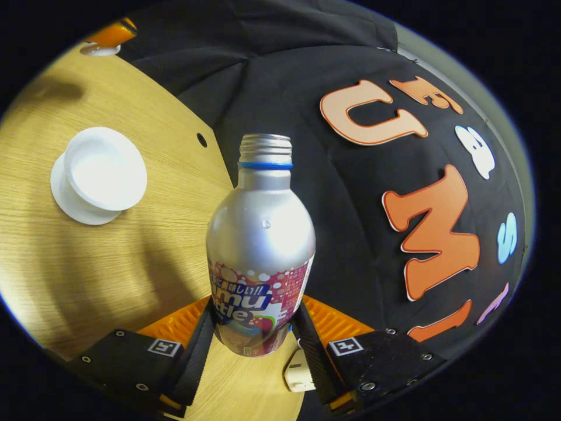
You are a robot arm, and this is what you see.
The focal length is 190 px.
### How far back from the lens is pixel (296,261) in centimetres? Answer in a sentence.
Pixel (296,261) has a depth from the camera of 8.4 cm.

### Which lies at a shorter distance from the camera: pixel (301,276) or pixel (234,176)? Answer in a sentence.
In the comparison between pixel (301,276) and pixel (234,176), the closer to the camera is pixel (301,276).

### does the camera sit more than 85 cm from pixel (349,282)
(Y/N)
N

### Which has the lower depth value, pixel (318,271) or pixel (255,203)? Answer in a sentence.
Between pixel (318,271) and pixel (255,203), the one closer to the camera is pixel (255,203).

